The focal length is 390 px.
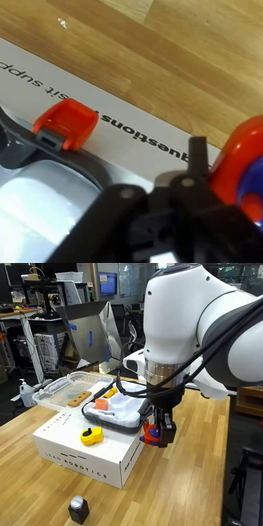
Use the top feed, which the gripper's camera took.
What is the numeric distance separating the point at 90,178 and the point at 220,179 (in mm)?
128

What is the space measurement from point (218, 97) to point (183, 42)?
0.202 feet

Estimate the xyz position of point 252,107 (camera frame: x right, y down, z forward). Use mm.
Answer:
(115, -23, 354)

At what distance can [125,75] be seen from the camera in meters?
0.381

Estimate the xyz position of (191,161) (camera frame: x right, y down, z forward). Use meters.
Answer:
(0.021, 0.011, 0.137)

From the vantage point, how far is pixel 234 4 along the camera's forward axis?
1.066 ft

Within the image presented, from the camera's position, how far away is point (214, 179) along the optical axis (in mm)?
150

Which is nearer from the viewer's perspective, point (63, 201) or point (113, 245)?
point (113, 245)

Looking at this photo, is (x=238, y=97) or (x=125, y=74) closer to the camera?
(x=238, y=97)

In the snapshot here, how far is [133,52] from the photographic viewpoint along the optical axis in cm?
36.9

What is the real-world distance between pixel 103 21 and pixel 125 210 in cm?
28.7

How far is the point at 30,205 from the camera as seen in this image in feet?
0.828

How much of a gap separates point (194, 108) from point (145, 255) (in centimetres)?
26.5

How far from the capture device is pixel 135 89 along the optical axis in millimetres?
383

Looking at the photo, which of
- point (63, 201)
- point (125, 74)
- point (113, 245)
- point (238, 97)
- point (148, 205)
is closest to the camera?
point (113, 245)

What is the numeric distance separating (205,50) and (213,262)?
0.277 meters

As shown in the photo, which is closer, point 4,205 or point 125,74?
point 4,205

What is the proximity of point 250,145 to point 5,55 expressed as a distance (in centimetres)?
28.7

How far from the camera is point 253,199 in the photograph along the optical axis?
0.468 feet

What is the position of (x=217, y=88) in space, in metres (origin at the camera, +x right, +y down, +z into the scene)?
(0.081, -0.041, 0.358)

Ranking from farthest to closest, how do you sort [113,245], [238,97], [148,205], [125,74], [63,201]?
[125,74]
[238,97]
[63,201]
[148,205]
[113,245]

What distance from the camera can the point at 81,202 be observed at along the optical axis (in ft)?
0.823

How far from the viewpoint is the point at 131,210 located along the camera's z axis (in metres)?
0.111
